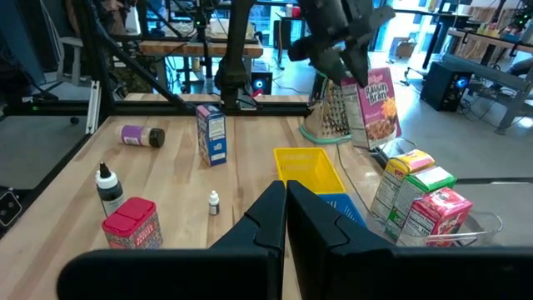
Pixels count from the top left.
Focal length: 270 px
End to end, the box @ (210, 117) spans about 133 millimetres.
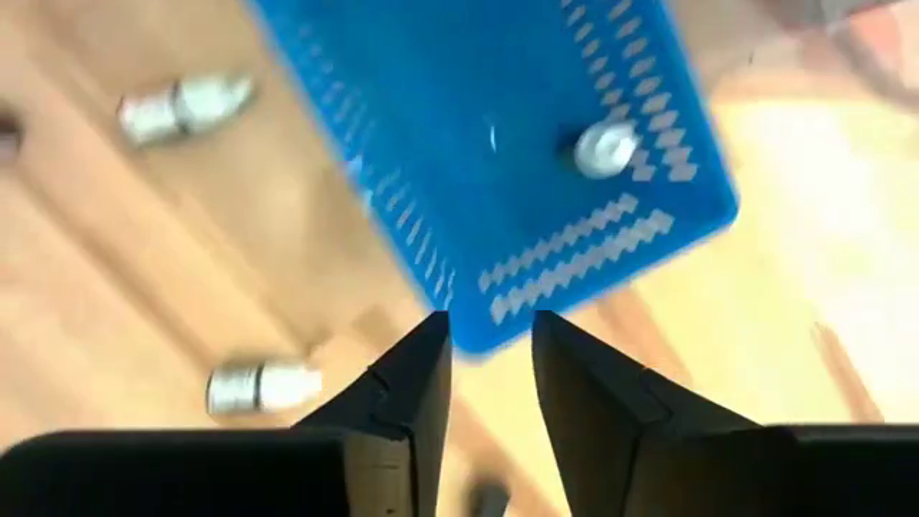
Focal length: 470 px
End to end, the small bottle @ (269, 385) spans about 48 millimetres.
